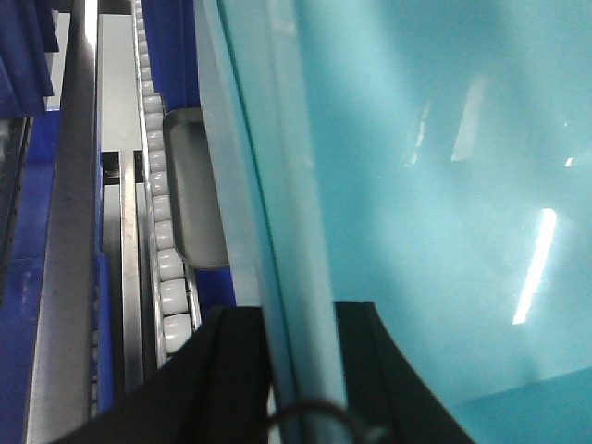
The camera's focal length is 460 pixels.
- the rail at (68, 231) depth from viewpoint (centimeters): 39
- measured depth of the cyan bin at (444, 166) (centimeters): 22
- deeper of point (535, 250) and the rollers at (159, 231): rollers at (159, 231)
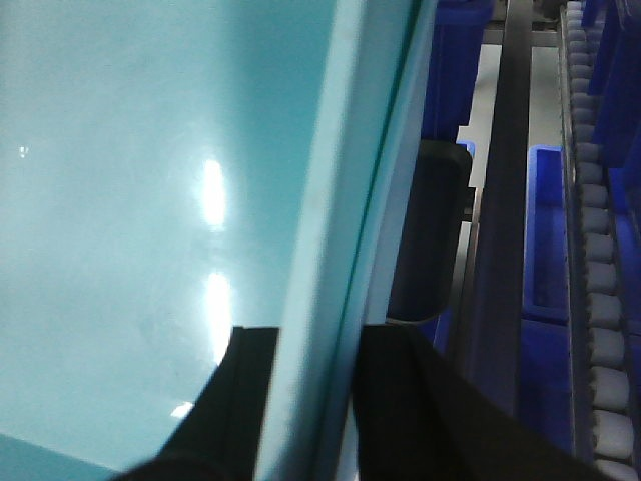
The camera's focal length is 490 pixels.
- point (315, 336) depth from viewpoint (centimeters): 8
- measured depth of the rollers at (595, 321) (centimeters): 41
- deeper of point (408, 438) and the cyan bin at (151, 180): cyan bin at (151, 180)
